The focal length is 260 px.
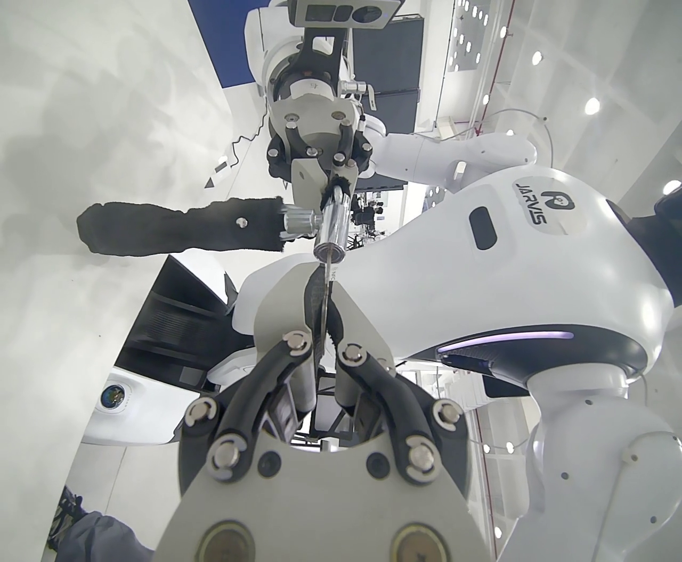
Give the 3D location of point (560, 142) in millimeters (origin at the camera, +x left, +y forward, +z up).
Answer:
(-3783, 3819, 2309)

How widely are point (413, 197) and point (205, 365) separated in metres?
5.224

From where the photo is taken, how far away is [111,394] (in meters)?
0.485

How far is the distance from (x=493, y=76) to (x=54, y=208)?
727.5 cm

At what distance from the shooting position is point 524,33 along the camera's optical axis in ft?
13.063

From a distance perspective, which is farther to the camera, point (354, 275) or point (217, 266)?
point (217, 266)

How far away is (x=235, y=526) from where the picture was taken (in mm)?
47

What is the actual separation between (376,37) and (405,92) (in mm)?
677

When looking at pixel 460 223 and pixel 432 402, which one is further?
pixel 460 223

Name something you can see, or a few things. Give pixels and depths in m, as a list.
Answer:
- flat key (325,301): 0.119 m
- silver cylinder (333,226): 0.150 m

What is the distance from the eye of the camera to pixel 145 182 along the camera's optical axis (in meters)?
0.312

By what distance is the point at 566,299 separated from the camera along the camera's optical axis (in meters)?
0.238

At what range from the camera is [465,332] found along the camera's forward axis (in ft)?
0.985

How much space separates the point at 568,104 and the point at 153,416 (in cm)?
591.2

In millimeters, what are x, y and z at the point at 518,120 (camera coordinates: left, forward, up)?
(-3608, 4498, 3085)

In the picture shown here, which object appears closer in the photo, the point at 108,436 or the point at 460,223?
the point at 460,223

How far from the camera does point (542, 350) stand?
0.260 metres

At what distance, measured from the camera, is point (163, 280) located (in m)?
0.726
